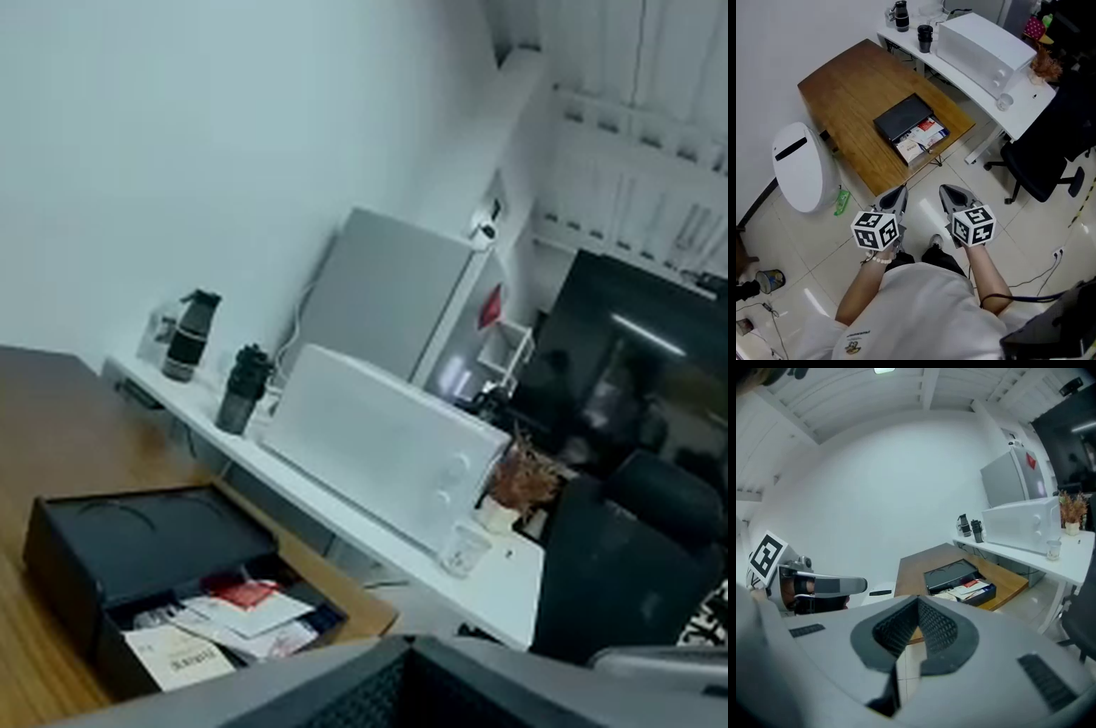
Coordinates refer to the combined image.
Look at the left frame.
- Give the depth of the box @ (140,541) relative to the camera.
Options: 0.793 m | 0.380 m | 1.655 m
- 0.380 m
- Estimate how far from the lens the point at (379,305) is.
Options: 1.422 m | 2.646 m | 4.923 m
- 1.422 m
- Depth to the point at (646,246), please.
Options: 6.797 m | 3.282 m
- 3.282 m
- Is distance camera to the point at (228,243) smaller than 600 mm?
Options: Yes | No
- No
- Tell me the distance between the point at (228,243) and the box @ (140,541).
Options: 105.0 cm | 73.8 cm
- 105.0 cm
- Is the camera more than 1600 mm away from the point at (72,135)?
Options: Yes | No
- No
